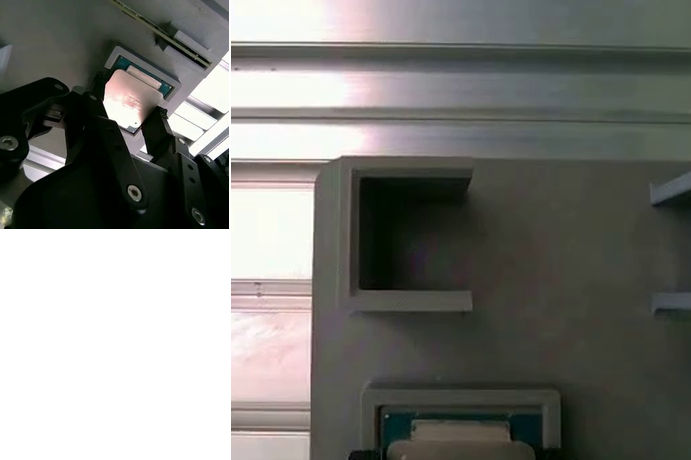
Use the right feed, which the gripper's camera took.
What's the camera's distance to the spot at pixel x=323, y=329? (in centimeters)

16.4 cm, roughly.

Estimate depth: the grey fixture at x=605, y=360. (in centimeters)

16.9 cm.

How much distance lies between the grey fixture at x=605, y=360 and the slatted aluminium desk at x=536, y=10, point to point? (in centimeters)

11.9 cm or so.

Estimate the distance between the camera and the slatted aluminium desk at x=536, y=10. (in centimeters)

Roughly 18.8 cm from the viewpoint.

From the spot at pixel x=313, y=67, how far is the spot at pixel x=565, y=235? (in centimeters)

Straight line: 10.1 cm.

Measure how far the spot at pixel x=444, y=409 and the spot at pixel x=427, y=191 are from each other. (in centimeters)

Just about 6.3 cm.

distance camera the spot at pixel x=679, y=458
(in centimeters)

It's 16.8 cm away.

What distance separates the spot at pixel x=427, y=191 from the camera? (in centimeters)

Looks like 15.5 cm.

